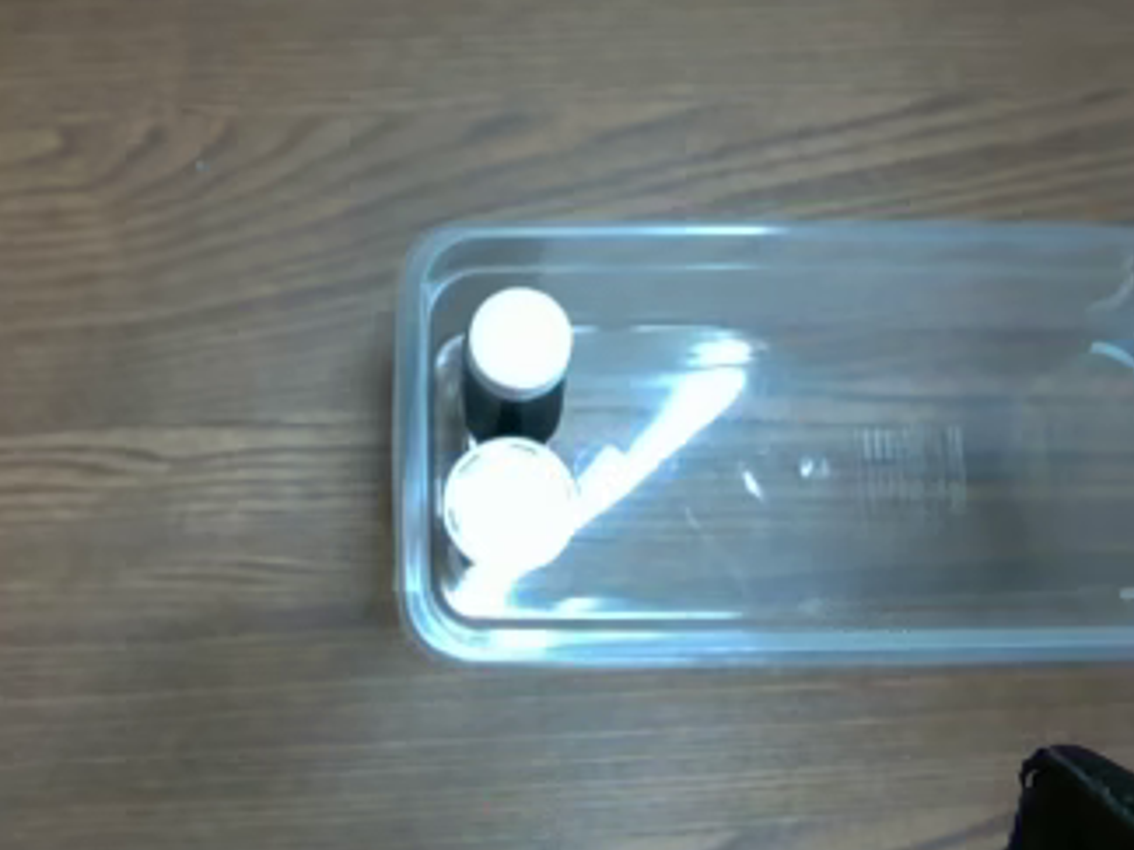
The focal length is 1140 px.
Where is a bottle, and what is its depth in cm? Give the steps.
Location: (519, 327)
Endpoints: (468, 361), (566, 368)
Size in the image = √((566 - 468)² + (368 - 361)²) = 98 px
Real size ≈ 2.8 cm
Distance = focal length × real size / size in the image = 1140 × 2.8 / 98 = 32.6 cm
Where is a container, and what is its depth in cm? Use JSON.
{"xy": [939, 445], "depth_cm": 44.3}
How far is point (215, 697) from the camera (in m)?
0.410
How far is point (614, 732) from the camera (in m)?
0.416
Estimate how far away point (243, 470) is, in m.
0.427
